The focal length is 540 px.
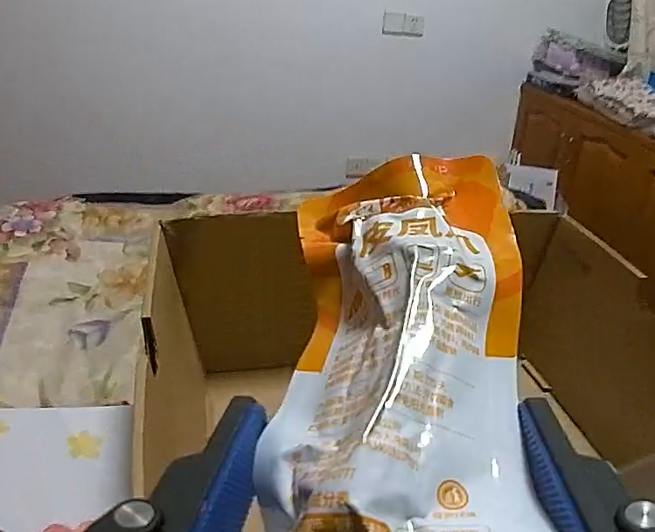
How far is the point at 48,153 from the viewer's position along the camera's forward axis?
1.855 meters

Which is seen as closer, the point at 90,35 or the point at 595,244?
the point at 595,244

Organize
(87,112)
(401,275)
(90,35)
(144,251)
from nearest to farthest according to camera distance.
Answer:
(401,275), (144,251), (90,35), (87,112)

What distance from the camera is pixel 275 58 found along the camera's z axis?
6.261 feet

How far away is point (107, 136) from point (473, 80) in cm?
150.3

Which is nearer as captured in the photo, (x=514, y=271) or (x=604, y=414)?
(x=514, y=271)

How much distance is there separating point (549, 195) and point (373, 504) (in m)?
2.148

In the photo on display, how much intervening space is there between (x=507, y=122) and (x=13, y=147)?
2.091 metres

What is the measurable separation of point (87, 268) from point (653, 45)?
2.069m

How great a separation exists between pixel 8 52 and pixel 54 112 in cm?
31.0

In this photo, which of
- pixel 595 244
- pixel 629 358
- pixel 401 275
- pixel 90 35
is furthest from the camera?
pixel 90 35

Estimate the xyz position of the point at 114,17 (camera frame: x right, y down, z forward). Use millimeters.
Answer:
(-788, -881, 1677)

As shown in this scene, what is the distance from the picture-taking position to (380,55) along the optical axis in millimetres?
1989

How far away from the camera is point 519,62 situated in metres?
2.120

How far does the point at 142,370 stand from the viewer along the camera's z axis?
214 mm

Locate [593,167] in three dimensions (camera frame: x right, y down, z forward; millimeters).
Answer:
(967, -367, 1779)

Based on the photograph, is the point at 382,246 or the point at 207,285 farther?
the point at 207,285

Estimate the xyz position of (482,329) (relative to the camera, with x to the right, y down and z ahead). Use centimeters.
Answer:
(3.4, 1.4, 11.3)

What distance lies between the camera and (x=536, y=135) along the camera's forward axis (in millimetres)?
2106

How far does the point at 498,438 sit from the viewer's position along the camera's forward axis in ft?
0.318

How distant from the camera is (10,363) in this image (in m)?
0.703

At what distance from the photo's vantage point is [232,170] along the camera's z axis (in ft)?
6.861

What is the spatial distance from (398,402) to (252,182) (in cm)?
209.9
